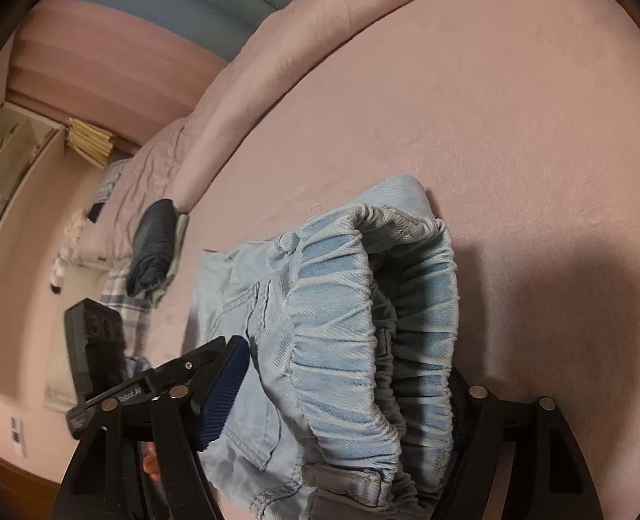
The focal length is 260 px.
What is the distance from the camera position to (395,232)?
3.46 inches

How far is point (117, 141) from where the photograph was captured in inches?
46.50

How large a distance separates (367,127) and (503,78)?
123 millimetres

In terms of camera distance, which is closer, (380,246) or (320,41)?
(380,246)

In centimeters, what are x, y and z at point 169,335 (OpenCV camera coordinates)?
(-28.6, 14.2, 43.0)

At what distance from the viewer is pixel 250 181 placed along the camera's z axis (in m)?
0.37

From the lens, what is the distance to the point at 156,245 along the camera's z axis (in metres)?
0.53

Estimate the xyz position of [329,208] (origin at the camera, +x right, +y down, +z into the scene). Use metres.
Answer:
(0.007, -0.040, 0.200)

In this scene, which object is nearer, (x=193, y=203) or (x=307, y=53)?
(x=307, y=53)

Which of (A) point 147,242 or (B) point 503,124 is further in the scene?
(A) point 147,242

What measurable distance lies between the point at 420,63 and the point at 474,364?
0.804 feet

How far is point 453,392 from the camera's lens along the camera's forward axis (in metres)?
0.07

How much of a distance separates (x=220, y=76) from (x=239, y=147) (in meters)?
0.71

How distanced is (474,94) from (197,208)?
0.62 metres

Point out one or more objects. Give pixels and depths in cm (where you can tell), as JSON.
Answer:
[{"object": "elastic waistband", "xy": [371, 319]}, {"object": "rolled dark garment", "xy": [156, 242], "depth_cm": 53.8}]

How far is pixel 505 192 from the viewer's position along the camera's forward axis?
0.10m

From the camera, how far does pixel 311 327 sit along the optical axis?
0.08m

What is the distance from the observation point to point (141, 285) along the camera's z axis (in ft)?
1.83
